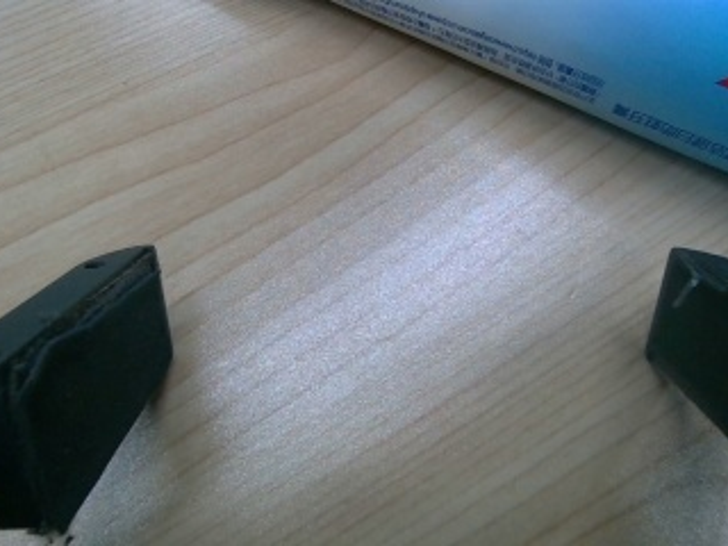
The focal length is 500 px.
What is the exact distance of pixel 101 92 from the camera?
123mm

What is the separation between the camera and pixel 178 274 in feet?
0.345

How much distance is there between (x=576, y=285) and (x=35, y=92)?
13.7cm

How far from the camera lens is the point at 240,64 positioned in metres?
0.127

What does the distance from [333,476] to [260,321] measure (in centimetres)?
3.3

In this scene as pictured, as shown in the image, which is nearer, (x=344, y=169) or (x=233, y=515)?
(x=233, y=515)

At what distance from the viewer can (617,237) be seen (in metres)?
0.109

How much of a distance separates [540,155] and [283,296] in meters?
0.069

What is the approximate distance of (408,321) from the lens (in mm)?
101

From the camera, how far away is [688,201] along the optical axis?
4.43 inches

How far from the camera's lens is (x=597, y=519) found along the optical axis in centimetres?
8.8

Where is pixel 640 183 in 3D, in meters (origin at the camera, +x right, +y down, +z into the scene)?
(0.065, -0.021, 0.114)

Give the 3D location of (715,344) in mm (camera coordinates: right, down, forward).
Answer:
(53, 11, 72)

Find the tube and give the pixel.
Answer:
(667, 69)

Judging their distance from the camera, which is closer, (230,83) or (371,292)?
(371,292)

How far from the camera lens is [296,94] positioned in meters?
0.123

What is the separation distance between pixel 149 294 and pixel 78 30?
0.310 feet

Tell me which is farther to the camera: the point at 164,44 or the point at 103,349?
the point at 164,44
